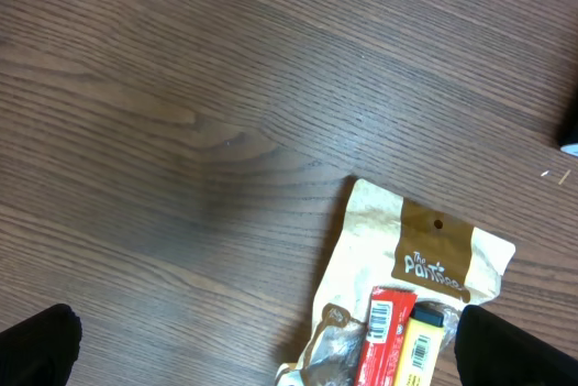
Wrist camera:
How far apart sideways are the gripper tips and the packet seen at <409, 249>, and in what direction, in cm? Right: 11.0 centimeters.
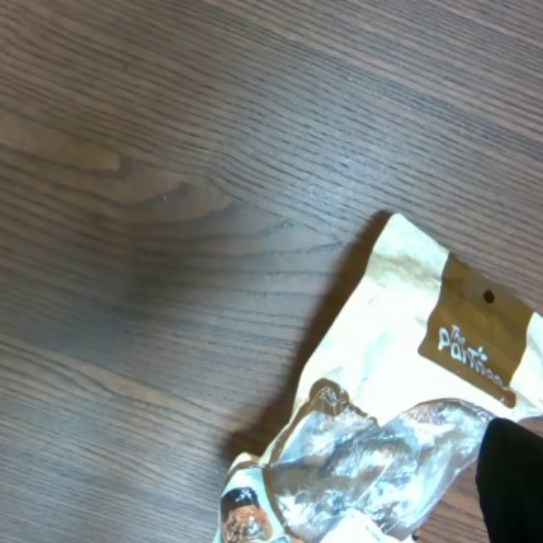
How far apart sideways are the gripper tips and the packet, and in what direction, in cm? Right: 12.4 centimeters.
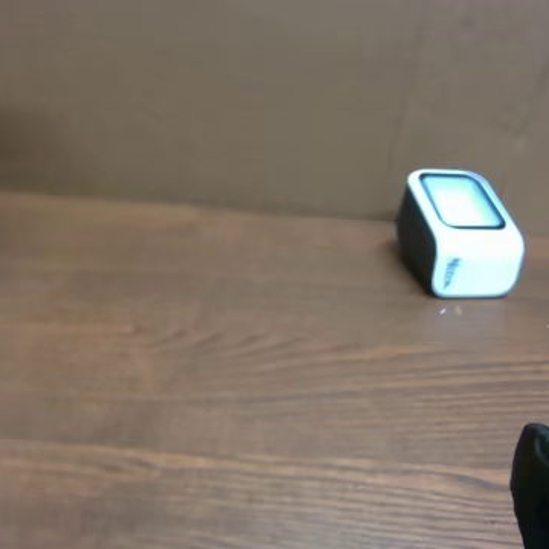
How far apart sideways are the gripper tips and the white barcode scanner, and in what direction, in cm? Right: 20.2 centimeters.
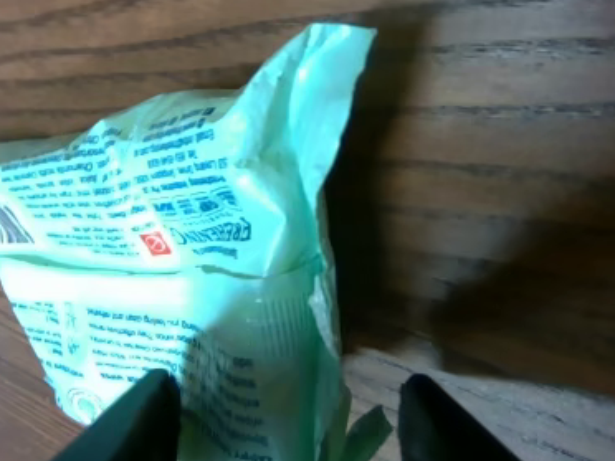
How far apart sideways are the gripper tips and the crinkly mint-green plastic packet, and in what direction, in cm? Left: 2.5 centimeters.
